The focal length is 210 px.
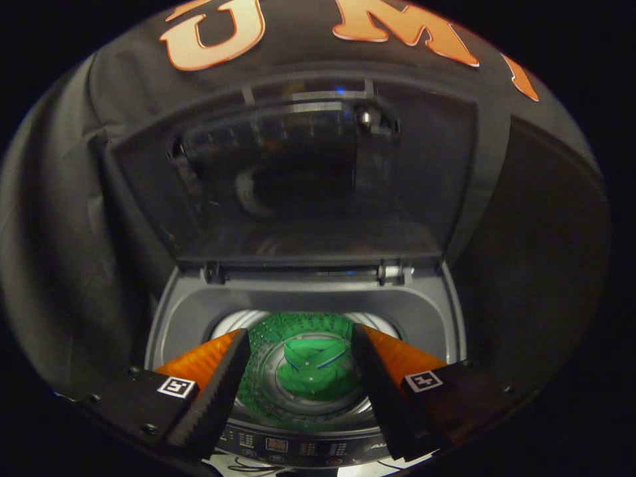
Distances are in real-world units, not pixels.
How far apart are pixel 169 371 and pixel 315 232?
0.713 feet

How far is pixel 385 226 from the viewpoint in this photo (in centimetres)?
24.1

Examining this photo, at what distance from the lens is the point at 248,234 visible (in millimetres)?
260

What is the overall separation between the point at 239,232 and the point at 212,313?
0.16 m

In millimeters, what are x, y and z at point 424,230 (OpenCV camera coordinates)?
(133, -11, 240)

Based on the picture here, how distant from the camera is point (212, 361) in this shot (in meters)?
0.09

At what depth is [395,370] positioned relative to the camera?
3.35 inches

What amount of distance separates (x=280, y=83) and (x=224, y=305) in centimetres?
34.0

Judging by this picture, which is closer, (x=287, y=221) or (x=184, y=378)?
(x=184, y=378)

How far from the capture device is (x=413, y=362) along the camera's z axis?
0.298ft

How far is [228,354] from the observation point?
4.05 inches

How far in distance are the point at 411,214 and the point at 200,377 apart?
0.830 feet

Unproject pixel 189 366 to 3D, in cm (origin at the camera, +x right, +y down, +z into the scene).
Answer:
(-6.9, 8.1, 8.0)

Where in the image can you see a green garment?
(314,374)

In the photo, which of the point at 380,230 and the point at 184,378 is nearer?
the point at 184,378

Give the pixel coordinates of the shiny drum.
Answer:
(273, 381)

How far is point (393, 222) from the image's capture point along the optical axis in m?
0.24

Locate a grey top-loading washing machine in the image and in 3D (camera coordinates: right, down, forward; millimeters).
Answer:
(187,311), at (-183, 120, 244)

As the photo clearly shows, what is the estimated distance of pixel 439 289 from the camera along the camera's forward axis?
0.798 feet
